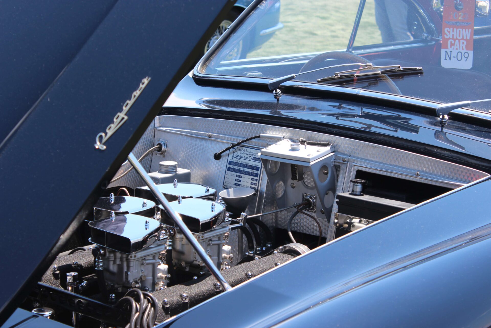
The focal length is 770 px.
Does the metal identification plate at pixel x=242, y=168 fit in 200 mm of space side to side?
yes

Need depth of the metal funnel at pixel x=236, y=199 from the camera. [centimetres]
182.4 cm

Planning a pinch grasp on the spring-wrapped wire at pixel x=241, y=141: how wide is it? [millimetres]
7 mm

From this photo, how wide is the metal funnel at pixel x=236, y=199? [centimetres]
7.8 cm

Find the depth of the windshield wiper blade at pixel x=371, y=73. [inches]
74.9 in

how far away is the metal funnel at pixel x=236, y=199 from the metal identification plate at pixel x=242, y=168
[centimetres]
12.3 cm

